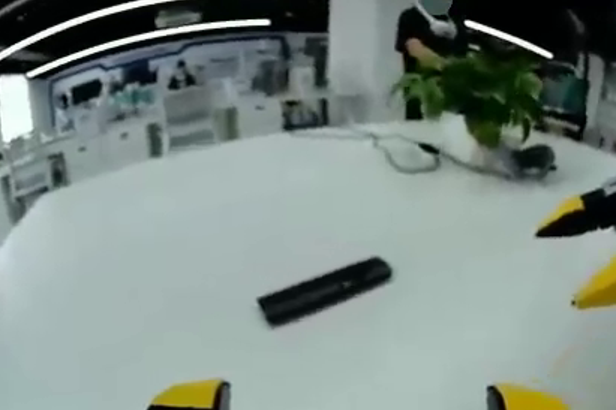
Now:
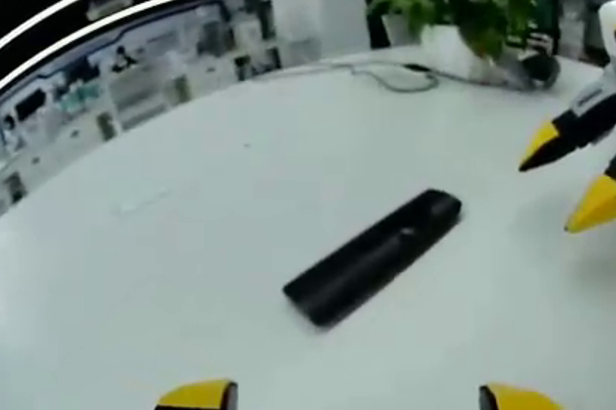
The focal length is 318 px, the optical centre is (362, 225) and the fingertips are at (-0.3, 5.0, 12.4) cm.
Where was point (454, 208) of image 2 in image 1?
[388, 274]
